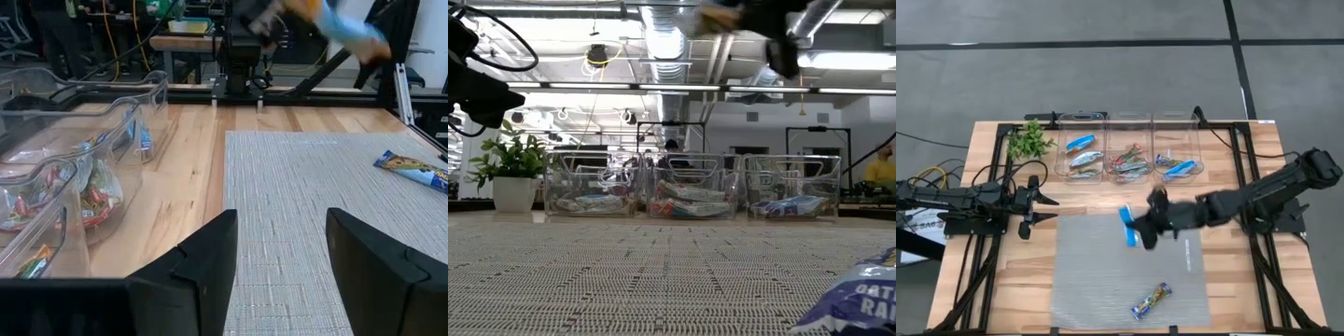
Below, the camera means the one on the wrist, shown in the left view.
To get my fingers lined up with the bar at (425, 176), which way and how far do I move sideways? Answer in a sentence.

Taken left-right from the claw, the bar at (425, 176) is located 0.225m to the right.

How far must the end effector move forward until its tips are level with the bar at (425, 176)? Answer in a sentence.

The fingertips would come level with the bar at (425, 176) after a forward move of 0.300m.

